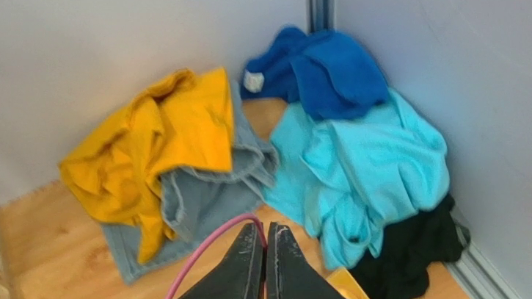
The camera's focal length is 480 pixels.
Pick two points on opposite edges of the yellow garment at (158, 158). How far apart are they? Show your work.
True size ≈ 23.5 cm
Endpoints: (96, 220), (229, 90)
Size in the image = √((229 − 96)² + (220 − 90)²) = 186 px
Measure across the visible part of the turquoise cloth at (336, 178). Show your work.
True size ≈ 19.9 cm
Endpoints: (292, 220), (413, 109)
Size in the image = √((413 − 292)² + (220 − 109)²) = 164 px
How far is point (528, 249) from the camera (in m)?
0.500
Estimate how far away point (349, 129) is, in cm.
52.8
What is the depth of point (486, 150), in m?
0.489
